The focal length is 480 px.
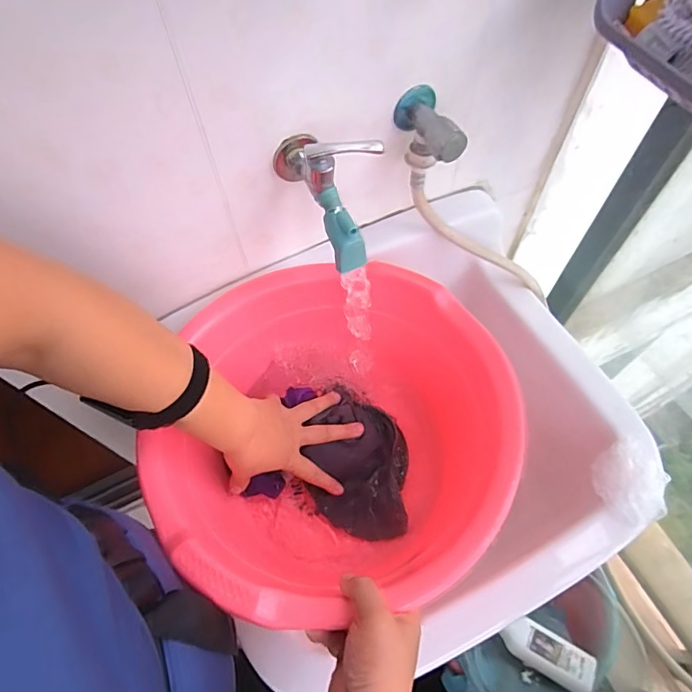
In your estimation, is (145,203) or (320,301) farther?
(320,301)

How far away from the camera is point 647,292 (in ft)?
4.62

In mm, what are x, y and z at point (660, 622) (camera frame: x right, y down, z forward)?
(629, 552, 960)

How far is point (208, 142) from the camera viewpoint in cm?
43.8

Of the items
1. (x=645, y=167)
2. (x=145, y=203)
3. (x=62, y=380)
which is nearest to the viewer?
(x=62, y=380)

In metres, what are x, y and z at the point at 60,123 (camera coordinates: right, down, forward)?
(-0.217, -0.169, 0.365)

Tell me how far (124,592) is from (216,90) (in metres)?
0.39

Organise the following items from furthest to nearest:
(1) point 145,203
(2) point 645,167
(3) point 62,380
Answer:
(2) point 645,167, (1) point 145,203, (3) point 62,380

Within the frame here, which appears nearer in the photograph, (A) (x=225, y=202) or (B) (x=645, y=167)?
(A) (x=225, y=202)

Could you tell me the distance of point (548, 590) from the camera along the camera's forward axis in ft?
1.69

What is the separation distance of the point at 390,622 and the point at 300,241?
1.381ft

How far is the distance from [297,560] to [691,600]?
0.95 meters

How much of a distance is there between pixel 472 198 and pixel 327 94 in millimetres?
289

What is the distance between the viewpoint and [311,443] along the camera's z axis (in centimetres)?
56.2

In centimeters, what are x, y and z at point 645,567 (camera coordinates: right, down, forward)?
(67.2, 49.7, 107.9)

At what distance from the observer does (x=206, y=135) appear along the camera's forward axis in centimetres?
43.2

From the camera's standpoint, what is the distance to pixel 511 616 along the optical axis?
0.51 m

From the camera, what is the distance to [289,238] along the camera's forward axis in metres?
0.58

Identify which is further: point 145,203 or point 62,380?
point 145,203

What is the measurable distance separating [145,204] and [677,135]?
22.00 inches

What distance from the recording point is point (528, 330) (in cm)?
68.4

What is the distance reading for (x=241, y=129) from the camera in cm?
44.2

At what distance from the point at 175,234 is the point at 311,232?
0.550ft
